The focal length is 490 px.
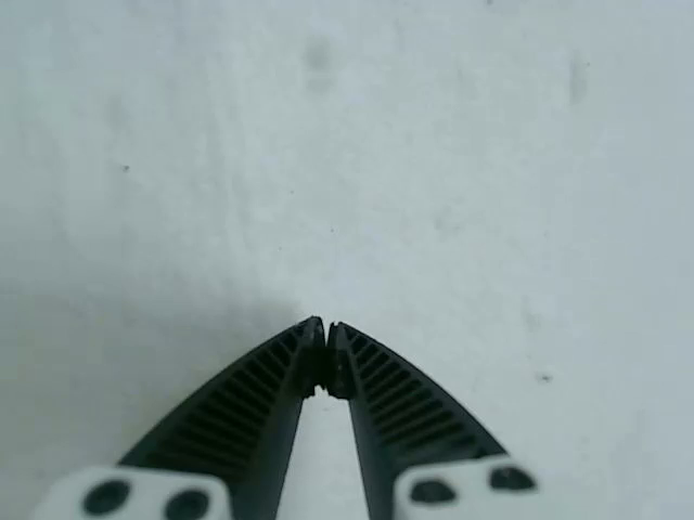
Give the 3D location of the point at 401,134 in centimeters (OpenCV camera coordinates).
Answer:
(2.0, -3.8, 16.1)

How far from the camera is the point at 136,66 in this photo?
5.15 inches

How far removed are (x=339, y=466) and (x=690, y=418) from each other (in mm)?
173

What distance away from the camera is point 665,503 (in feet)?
0.74

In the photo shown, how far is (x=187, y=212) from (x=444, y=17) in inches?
4.11

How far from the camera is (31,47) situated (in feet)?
0.40

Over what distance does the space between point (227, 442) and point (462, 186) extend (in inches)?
4.66

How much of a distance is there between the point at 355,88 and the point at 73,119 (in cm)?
8.0

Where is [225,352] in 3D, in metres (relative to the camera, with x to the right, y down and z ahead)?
(-0.034, 0.030, 0.146)

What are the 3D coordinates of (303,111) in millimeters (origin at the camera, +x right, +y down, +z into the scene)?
(-11, -43, 148)

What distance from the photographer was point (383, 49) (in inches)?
6.14

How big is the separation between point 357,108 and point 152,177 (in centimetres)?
6.5

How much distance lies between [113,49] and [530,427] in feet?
0.62

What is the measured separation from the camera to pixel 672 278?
21.4 cm

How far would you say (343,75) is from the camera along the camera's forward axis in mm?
152

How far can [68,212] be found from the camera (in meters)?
0.13

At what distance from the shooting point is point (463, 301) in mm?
174

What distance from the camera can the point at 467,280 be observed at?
174 millimetres
